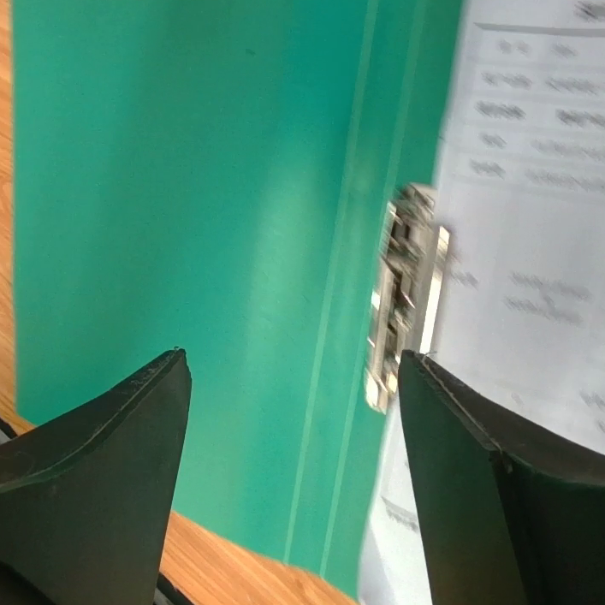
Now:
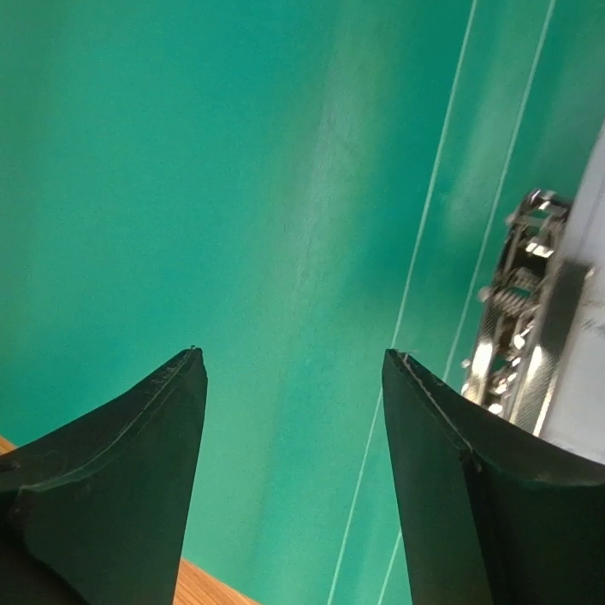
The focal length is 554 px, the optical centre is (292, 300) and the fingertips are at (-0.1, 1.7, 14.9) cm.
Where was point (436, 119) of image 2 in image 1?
[343, 139]
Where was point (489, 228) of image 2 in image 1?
[382, 212]
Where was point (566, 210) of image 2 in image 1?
[429, 195]
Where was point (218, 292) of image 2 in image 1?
[204, 290]
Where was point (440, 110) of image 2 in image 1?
[346, 132]
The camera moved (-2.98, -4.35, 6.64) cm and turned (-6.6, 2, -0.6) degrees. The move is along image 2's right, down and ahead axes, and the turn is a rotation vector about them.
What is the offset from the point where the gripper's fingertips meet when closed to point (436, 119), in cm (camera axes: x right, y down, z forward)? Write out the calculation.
In image 1: (343, 139)
Lens distortion: small
Corrected for the turn = (343, 139) rotated by (6.6, -2, 0.6) degrees = (327, 68)
Parallax in x = 327 - 436 = -109 px
Pixels from centre = 327 - 292 = 35 px
Depth = (focal length × move right - pixels from centre × move ahead) / parallax = (554 × (-2.98) - 35 × 6.64) / (-109) = (-1650.92 - 232.4) / (-109) = -1883.32 / (-109) = 17.3 cm
Right of the camera = (x - centre x) × depth / focal length = (436 - 292) × 17.3 / 554 = 4.5 cm
Down from the camera = (y - centre y) × depth / focal length = (119 - 300) × 17.3 / 554 = -5.7 cm
From the fingertips = (right, down, depth) - fingertips = (4.5, -5.7, 17.3) - (-0.1, 1.7, 14.9) = (4.6, -7.4, 2.4) cm
If I closed now, would that point be between the fingertips? no
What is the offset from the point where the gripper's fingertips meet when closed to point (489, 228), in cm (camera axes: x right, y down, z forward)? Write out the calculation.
In image 1: (382, 212)
Lens distortion: small
Corrected for the turn = (382, 212) rotated by (6.6, -2, 0.6) degrees = (366, 147)
Parallax in x = 366 - 489 = -123 px
Pixels from centre = 366 - 292 = 74 px
Depth = (focal length × move right - pixels from centre × move ahead) / parallax = (554 × (-2.98) - 74 × 6.64) / (-123) = (-1650.92 - 491.36) / (-123) = -2142.28 / (-123) = 17.4 cm
Right of the camera = (x - centre x) × depth / focal length = (489 - 292) × 17.4 / 554 = 6.2 cm
Down from the camera = (y - centre y) × depth / focal length = (228 - 300) × 17.4 / 554 = -2.3 cm
From the fingertips = (right, down, depth) - fingertips = (6.2, -2.3, 17.4) - (-0.1, 1.7, 14.9) = (6.3, -4.0, 2.5) cm
If I closed now, would that point be between the fingertips? no
